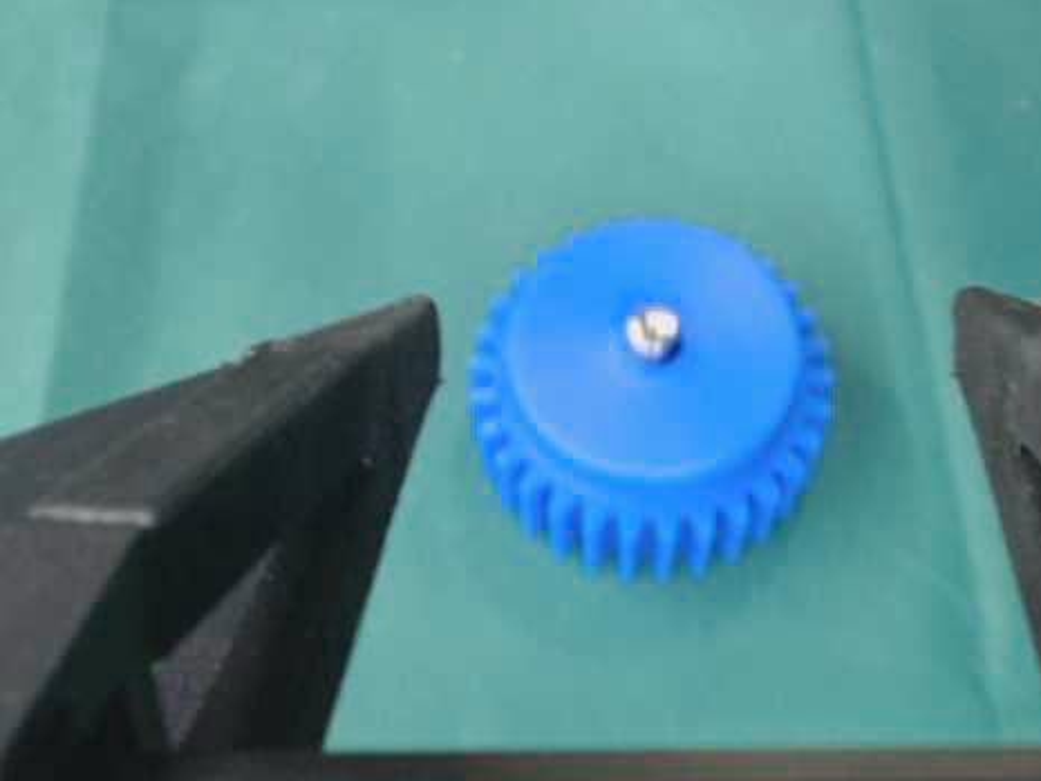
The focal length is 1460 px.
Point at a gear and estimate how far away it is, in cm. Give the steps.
Pixel: (652, 424)
Endpoints: (471, 399), (831, 399)
Size in pixels = 831 - 471 = 360 px
True size ~ 9.1 cm
Distance = focal length * true size / size in pixels = 1460 * 9.1 / 360 = 36.9 cm
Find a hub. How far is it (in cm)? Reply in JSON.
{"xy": [652, 332], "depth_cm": 35.4}
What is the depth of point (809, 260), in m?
0.420
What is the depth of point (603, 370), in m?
0.353
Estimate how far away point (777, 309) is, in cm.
36.8
